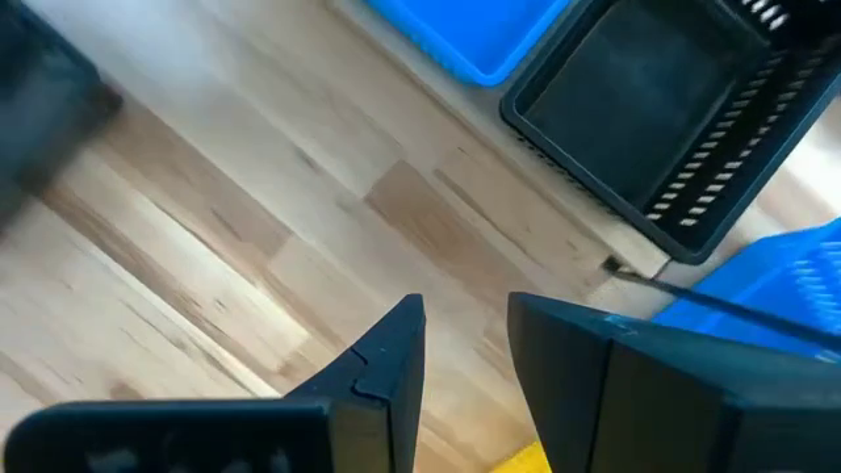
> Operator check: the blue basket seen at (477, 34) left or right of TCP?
right
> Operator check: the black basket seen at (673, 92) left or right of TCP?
right
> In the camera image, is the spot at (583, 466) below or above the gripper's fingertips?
below
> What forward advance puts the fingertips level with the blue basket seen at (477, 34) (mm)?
209 millimetres
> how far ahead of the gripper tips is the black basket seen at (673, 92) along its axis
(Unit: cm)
18.3 centimetres
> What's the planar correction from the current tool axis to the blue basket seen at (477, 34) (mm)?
right 22 millimetres / up 83 millimetres
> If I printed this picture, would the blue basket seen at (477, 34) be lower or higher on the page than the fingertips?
higher
